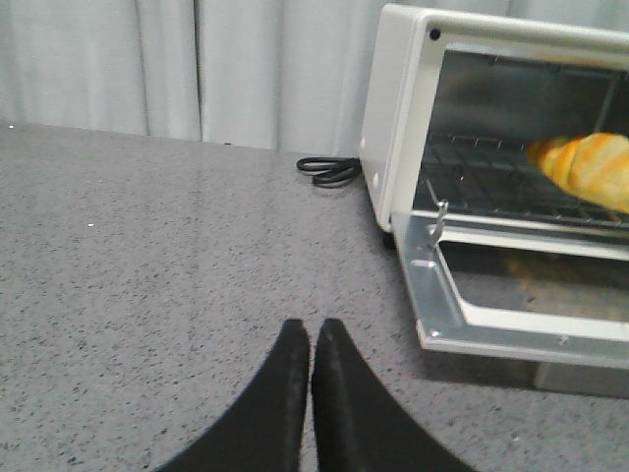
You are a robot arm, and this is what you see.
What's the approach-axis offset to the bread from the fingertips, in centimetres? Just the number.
27.1
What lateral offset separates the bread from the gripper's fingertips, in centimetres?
right 21.7
